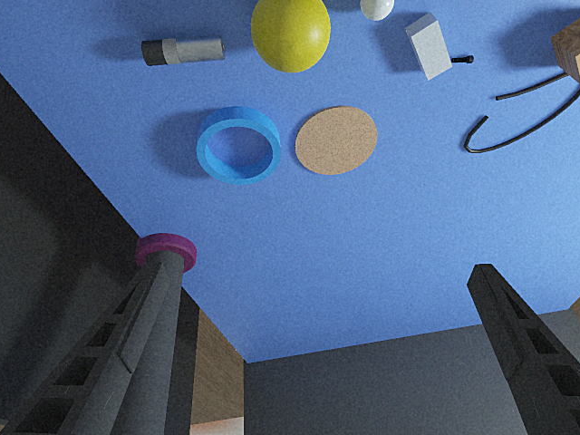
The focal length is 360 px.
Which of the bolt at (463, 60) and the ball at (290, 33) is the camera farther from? The bolt
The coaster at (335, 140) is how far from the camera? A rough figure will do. About 43 centimeters
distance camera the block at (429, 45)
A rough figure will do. About 33 centimeters
